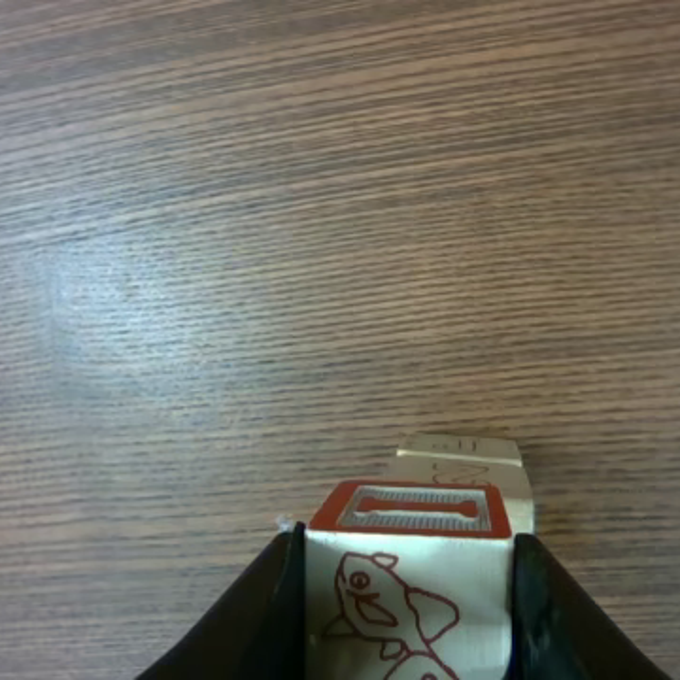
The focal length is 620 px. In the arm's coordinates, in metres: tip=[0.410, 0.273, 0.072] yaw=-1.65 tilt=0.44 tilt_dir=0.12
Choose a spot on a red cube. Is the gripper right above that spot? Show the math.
Red cube: at (418, 507)
Where the gripper would land: (406, 563)
Gap right in the picture ≈ 0.001 m
Gap up in the picture ≈ 0.008 m
Picture right, in the arm's axes = (cos(yaw), sin(yaw)) = (cos(-1.65), sin(-1.65)) = (-0.079, -0.997)
Picture up, in the arm's axes = (-sin(yaw), cos(yaw)) = (0.997, -0.079)
Move = gap right * picture right + gap up * picture up = 0.001 * (-0.079, -0.997) + 0.008 * (0.997, -0.079) = (0.008, -0.002) m
Goal = tip + move = (0.410, 0.273) + (0.008, -0.002) = (0.418, 0.271) m
Distance to move = sqrt(0.008^2 + (-0.002)^2) = 0.008 m
Lined up (within 0.02 m)? 0.008 < 0.02, so yes
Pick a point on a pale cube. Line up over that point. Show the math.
Pale cube: at (467, 452)
Where the gripper would land: (406, 563)
Gap right in the picture ≈ 0.010 m
Gap up in the picture ≈ 0.006 m
Picture right, in the arm's axes = (cos(yaw), sin(yaw)) = (cos(-1.65), sin(-1.65)) = (-0.079, -0.997)
Picture up, in the arm's axes = (-sin(yaw), cos(yaw)) = (0.997, -0.079)
Move = gap right * picture right + gap up * picture up = 0.010 * (-0.079, -0.997) + 0.006 * (0.997, -0.079) = (0.005, -0.010) m
Goal = tip + move = (0.410, 0.273) + (0.005, -0.010) = (0.415, 0.263) m
Distance to move = sqrt(0.005^2 + (-0.010)^2) = 0.011 m
Lined up to begin with (within 0.02 m)? 0.011 < 0.02, so yes
